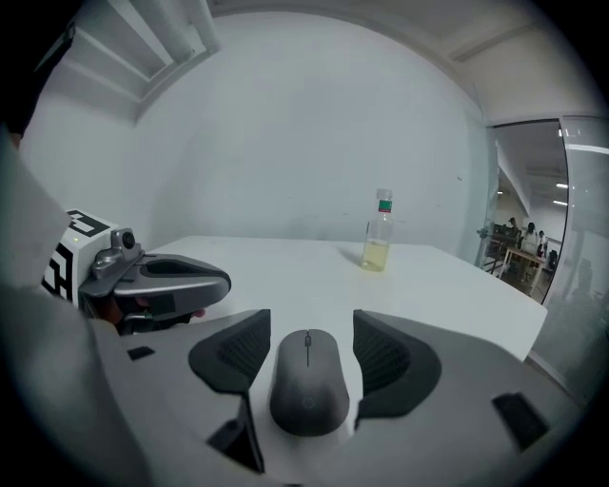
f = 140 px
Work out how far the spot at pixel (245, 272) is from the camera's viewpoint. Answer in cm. 30.9 cm
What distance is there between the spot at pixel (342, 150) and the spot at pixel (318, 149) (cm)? 11.9 cm
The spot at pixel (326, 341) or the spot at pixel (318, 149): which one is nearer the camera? the spot at pixel (326, 341)
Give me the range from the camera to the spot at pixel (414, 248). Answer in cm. 53.7 cm
